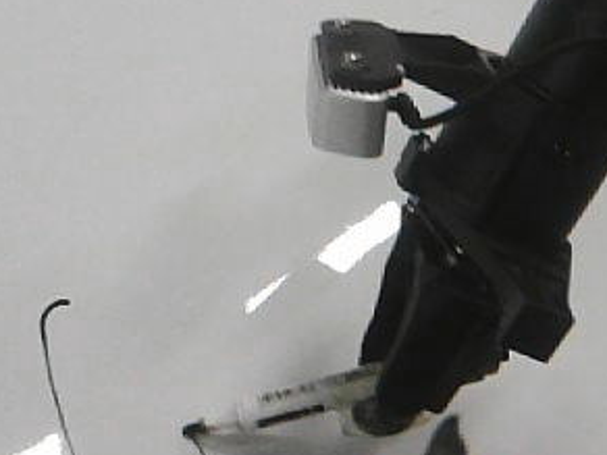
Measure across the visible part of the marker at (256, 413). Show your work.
Real size ≈ 8.4 cm
Opposite edges: (184, 433), (376, 381)
Size in pixels = √((376 − 184)² + (433 − 381)²) = 199 px
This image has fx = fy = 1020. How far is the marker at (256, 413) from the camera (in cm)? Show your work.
Depth = focal length × real size / size in pixels = 1020 × 8.4 / 199 = 43.1 cm
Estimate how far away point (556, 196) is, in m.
0.362
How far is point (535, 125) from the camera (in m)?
0.349
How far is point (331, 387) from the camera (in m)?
0.414
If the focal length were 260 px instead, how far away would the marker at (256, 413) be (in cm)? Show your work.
Depth = focal length × real size / size in pixels = 260 × 8.4 / 199 = 11.0 cm
